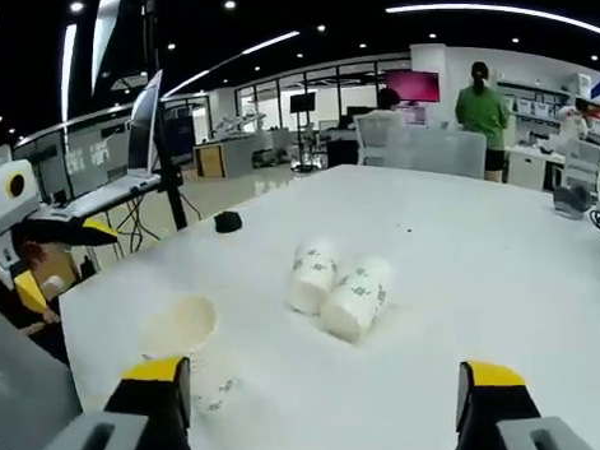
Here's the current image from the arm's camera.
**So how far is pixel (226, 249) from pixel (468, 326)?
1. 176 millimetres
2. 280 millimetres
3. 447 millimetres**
3

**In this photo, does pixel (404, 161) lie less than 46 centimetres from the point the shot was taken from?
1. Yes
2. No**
2

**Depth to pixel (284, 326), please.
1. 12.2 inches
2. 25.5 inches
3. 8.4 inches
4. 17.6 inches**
1

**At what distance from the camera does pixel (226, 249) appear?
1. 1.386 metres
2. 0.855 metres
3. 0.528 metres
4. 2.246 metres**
3

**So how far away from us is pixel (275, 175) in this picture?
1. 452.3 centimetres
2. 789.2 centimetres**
1

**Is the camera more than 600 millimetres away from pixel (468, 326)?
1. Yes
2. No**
2

